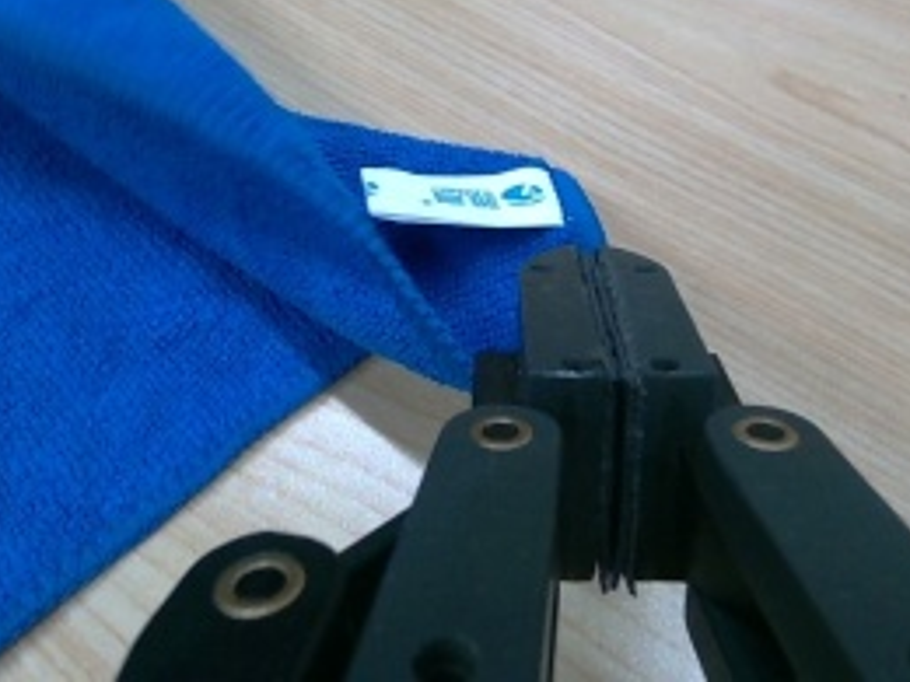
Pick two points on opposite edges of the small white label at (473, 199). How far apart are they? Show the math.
Real size ≈ 3.6 cm
Edges: (369, 199), (558, 199)
Size in pixels = 558 - 369 = 189 px
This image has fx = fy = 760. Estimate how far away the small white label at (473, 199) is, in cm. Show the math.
Depth = focal length · real size / size in pixels = 760 · 3.6 / 189 = 14.5 cm
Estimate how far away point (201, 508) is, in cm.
13.4
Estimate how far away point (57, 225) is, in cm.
16.3
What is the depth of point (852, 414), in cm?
13.8
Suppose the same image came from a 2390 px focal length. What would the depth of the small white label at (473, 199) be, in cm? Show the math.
Depth = focal length · real size / size in pixels = 2390 · 3.6 / 189 = 45.5 cm
